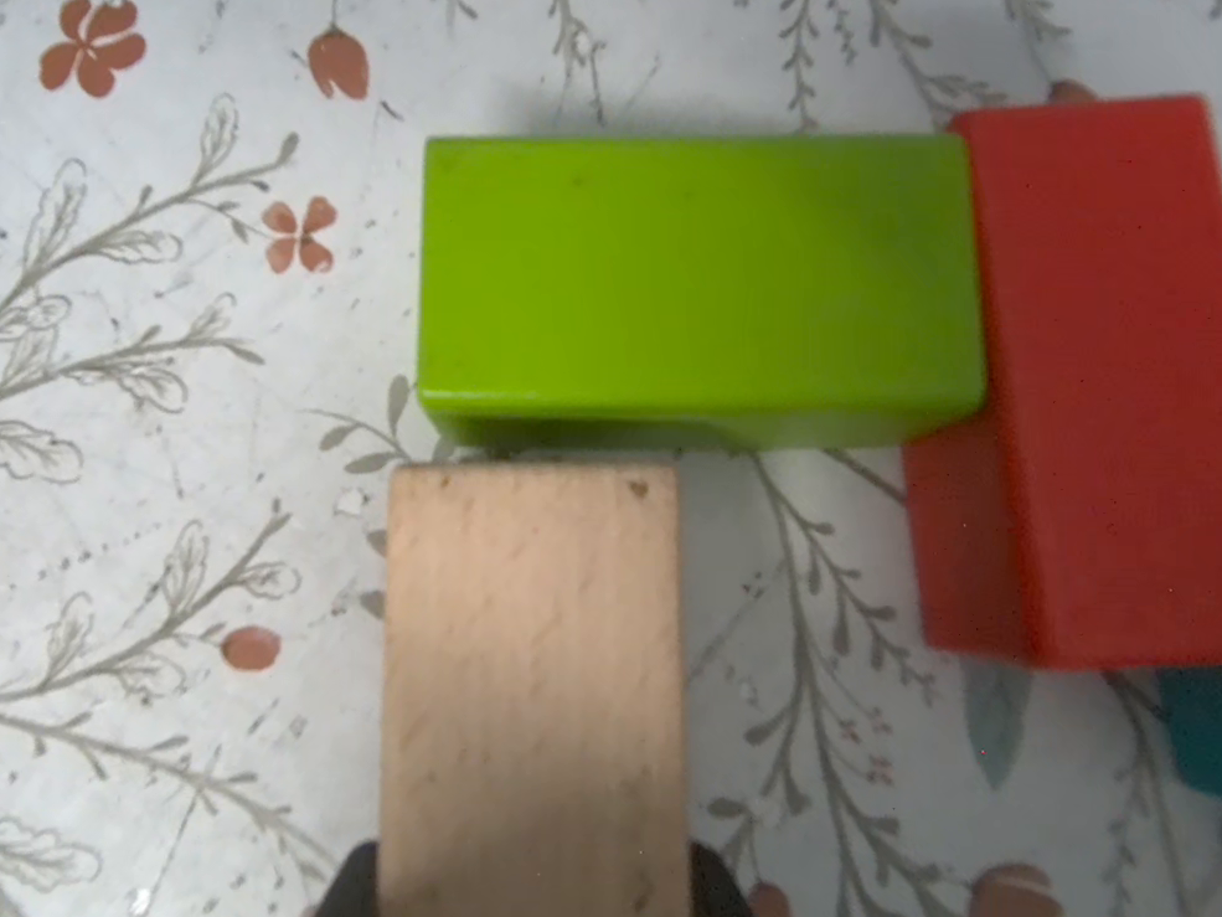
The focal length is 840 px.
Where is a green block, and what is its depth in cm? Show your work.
Location: (668, 294)
Endpoints: (421, 295), (977, 289)
Size in pixels = √((977 - 421)² + (295 - 289)²) = 556 px
Physical size ≈ 6.0 cm
Depth = focal length × physical size / size in pixels = 840 × 6.0 / 556 = 9.1 cm
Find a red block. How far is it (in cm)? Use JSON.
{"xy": [1106, 542], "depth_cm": 8.6}
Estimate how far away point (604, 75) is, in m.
0.13
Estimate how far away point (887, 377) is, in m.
0.09
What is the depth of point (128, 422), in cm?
11.9
